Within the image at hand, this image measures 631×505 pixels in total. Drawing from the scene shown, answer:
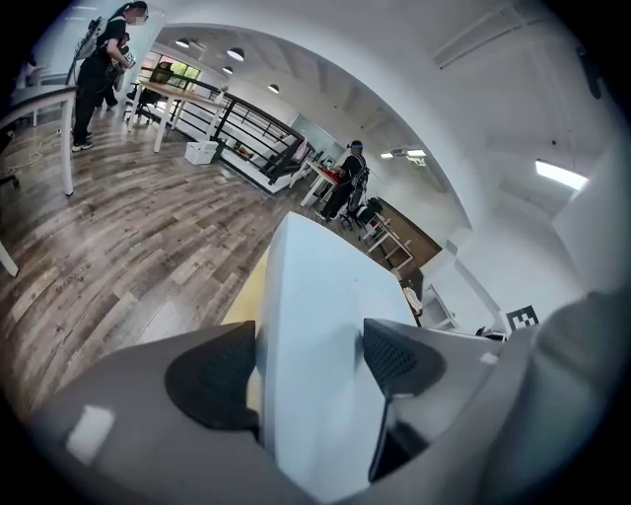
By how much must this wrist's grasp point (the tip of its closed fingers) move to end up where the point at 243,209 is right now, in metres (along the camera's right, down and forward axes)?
(-0.783, -0.514, 1.475)

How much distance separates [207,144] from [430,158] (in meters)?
3.381

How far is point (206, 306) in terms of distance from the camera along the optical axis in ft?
2.401

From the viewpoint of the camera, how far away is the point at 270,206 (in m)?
2.037

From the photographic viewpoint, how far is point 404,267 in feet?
12.780

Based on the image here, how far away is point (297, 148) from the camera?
207.3cm

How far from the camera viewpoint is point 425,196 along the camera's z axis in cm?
428.6

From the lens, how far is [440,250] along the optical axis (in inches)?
122.63

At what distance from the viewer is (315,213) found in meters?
3.057

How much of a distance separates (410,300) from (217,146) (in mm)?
2730

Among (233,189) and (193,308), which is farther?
(233,189)

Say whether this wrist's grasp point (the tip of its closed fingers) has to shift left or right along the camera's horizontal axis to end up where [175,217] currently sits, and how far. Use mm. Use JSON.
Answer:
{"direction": "left", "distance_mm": 1097}

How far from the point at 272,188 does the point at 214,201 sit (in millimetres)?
1152

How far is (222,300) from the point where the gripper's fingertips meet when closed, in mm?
942

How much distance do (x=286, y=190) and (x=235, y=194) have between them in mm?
1426

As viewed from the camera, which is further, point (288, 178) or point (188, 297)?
point (288, 178)

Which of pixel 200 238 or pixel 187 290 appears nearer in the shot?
pixel 187 290

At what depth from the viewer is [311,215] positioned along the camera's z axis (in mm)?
2838

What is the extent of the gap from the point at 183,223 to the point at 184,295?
0.619 m

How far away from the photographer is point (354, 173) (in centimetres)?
262.2

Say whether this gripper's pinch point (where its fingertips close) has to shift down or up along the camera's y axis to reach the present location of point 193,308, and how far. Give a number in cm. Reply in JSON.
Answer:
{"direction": "down", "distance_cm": 27.3}

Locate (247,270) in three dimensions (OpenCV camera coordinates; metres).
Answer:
(-0.490, 0.163, 1.101)

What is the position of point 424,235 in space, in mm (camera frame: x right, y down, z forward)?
(3354, -434, 3776)

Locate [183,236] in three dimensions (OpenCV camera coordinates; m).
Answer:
(-0.939, -0.101, 0.903)

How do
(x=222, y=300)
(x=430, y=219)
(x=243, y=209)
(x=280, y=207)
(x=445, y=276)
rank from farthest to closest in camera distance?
(x=430, y=219) > (x=445, y=276) > (x=280, y=207) > (x=243, y=209) > (x=222, y=300)

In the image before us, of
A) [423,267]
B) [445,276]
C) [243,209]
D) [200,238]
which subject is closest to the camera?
[200,238]

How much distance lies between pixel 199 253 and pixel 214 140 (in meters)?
2.203
